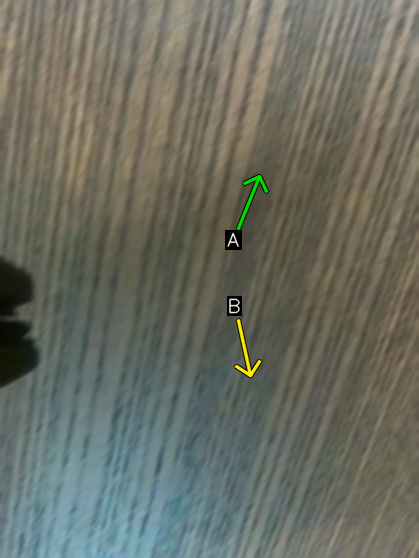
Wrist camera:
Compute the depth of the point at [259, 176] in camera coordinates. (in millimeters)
Around 112 millimetres.
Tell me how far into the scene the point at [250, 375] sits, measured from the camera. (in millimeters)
Around 123 millimetres.
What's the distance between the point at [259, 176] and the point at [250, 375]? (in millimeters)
Around 35 millimetres.
